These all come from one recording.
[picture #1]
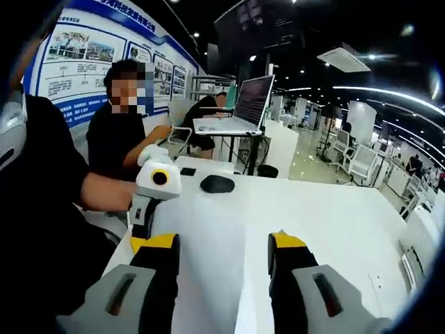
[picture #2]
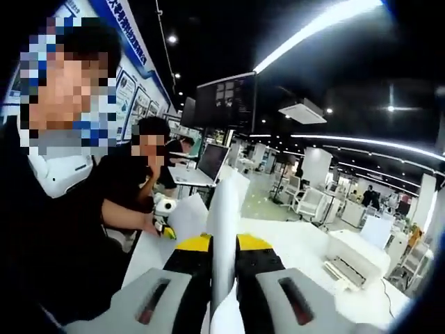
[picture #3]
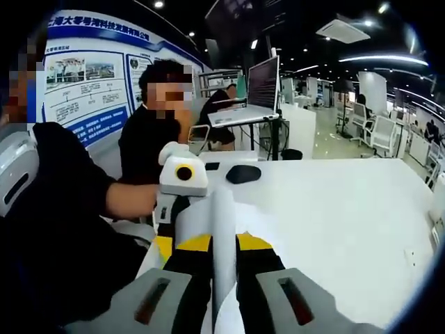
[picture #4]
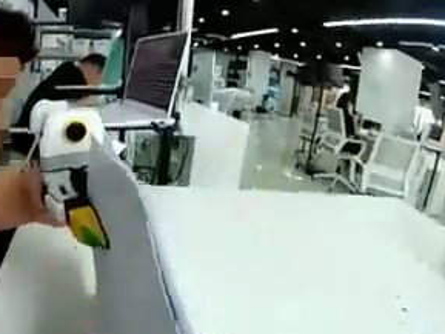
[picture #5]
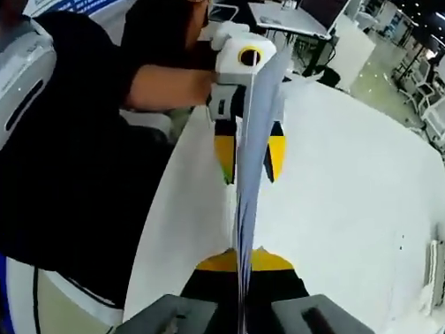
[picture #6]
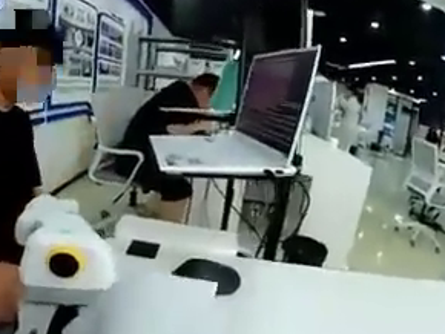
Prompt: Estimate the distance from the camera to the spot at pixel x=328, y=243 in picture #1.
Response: Roughly 0.26 metres from the viewpoint.

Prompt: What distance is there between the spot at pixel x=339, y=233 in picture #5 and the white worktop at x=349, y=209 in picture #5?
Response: Just about 0.06 metres.

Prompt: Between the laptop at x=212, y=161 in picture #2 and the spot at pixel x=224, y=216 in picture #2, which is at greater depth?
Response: I think the laptop at x=212, y=161 in picture #2.

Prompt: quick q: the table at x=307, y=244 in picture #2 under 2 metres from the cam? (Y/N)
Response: Y

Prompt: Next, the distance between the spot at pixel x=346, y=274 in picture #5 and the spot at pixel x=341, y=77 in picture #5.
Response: Close to 2.12 metres.

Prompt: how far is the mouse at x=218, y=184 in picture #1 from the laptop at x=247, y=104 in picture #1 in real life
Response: It's about 0.46 metres.

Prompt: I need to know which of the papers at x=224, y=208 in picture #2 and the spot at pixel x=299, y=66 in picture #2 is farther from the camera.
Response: the spot at pixel x=299, y=66 in picture #2

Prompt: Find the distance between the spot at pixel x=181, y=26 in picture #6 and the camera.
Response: That's 1.34 metres.

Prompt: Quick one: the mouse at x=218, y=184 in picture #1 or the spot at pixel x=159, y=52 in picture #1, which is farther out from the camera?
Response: The spot at pixel x=159, y=52 in picture #1 is the farther one.

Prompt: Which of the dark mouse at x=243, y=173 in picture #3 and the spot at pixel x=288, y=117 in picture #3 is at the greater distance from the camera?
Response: The spot at pixel x=288, y=117 in picture #3 is the farther one.

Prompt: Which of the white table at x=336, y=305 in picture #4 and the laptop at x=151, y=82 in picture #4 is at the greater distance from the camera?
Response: I think the laptop.

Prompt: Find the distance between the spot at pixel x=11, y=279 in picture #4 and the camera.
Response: It's about 0.33 metres away.

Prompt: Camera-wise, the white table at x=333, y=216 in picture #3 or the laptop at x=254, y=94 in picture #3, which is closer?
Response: The white table is nearer.

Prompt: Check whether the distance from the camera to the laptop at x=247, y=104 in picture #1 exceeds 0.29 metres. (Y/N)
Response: Y

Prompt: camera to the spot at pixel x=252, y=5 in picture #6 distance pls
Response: The spot at pixel x=252, y=5 in picture #6 sits about 0.74 metres away.

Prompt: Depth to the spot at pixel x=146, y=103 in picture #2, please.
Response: About 2.90 metres.

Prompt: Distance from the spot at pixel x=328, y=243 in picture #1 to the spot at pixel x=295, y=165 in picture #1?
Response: That's roughly 2.90 metres.

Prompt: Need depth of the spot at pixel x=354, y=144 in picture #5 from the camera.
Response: About 0.41 metres.

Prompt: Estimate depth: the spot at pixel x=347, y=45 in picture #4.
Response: It's roughly 5.56 metres from the lens.

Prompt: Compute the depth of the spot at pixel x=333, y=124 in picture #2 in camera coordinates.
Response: Maybe 3.09 metres.

